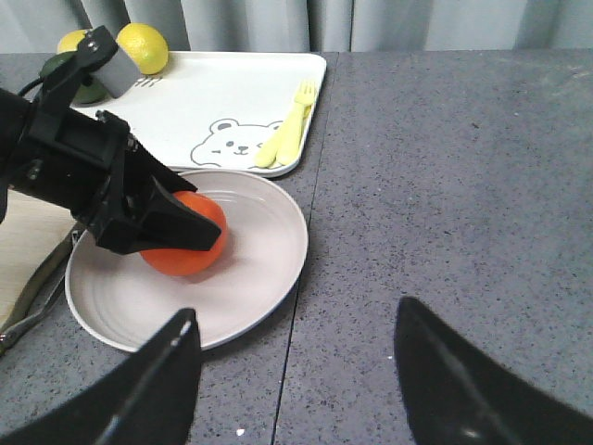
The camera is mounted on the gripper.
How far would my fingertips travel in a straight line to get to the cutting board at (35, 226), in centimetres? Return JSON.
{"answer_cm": 40}

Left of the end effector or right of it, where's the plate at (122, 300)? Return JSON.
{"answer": "left"}

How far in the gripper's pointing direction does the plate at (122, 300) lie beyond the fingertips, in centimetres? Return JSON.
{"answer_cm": 22}

